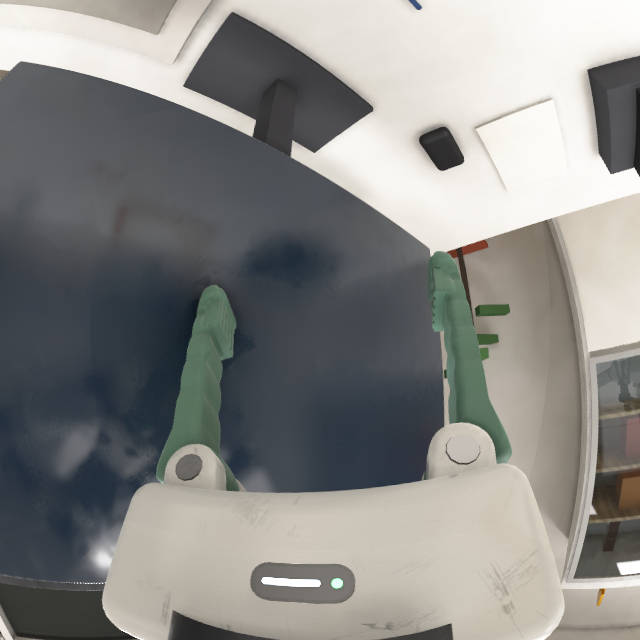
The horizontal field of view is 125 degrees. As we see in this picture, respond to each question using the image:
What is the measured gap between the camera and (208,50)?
9.80 inches

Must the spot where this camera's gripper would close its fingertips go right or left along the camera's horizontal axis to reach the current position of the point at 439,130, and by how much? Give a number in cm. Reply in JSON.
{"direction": "right", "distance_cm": 19.6}

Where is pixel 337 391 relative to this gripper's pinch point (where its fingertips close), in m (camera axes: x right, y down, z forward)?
(0.011, 0.081, 0.074)

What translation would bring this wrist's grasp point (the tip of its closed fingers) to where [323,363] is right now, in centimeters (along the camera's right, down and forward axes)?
(-0.1, 5.5, 6.9)

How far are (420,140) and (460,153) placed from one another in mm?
83

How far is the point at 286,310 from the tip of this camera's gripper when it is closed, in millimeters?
62

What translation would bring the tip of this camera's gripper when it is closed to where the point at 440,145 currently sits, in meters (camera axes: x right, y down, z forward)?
(0.203, -0.282, 0.237)

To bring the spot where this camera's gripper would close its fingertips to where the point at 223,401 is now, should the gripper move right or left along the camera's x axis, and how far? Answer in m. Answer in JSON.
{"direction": "left", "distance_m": 0.067}

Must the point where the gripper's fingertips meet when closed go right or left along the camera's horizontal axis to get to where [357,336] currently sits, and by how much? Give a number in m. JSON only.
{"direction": "right", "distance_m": 0.032}

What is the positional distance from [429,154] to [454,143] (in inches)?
2.03

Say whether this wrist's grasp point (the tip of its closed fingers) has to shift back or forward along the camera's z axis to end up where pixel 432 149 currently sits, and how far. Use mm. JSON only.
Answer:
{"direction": "forward", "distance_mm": 249}

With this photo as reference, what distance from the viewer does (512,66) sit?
244 mm

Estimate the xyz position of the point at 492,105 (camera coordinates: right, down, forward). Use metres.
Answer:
(0.280, -0.348, 0.326)

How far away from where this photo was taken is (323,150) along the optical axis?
0.475m

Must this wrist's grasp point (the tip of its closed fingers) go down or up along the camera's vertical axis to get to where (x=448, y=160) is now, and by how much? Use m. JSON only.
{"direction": "up", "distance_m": 0.274}

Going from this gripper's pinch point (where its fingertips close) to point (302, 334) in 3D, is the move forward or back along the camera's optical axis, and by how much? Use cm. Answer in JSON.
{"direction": "forward", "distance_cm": 5.9}

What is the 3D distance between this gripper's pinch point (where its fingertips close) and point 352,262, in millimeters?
133

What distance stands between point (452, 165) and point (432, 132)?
0.285 ft

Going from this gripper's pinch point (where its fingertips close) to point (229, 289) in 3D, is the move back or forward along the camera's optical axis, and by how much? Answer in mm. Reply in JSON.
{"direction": "forward", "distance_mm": 21}

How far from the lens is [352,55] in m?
0.282
